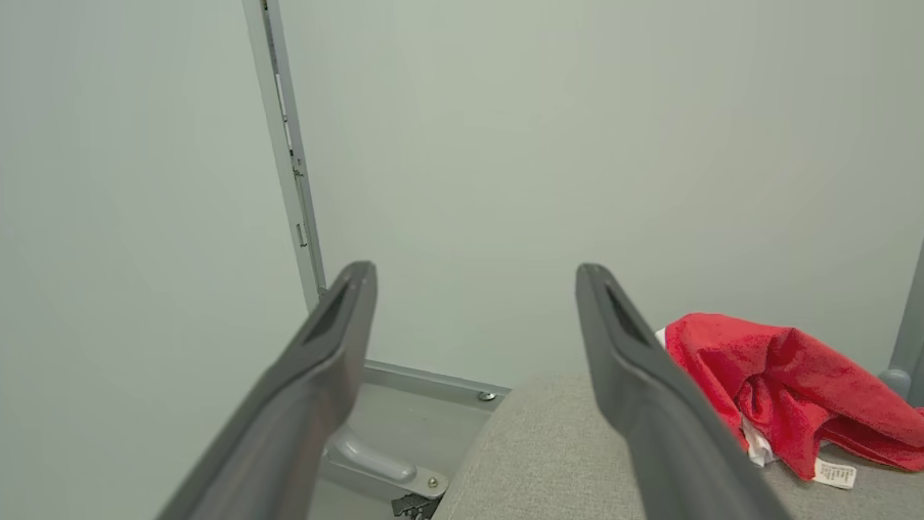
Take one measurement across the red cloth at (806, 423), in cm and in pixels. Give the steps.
Real span ~ 8.6 cm
Endpoints: (785, 460), (845, 356)
Apparent span = sqrt((845 - 785)**2 + (460 - 356)**2) = 120 px
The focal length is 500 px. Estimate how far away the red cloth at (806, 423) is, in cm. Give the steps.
Distance from the camera = focal length * real span / apparent span = 500 * 8.6 / 120 = 35.8 cm
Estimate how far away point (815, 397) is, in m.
0.357
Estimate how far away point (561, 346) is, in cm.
86.0
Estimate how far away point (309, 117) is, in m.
0.902
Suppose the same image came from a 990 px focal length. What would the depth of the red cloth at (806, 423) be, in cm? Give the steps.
Distance from the camera = focal length * real span / apparent span = 990 * 8.6 / 120 = 71.0 cm
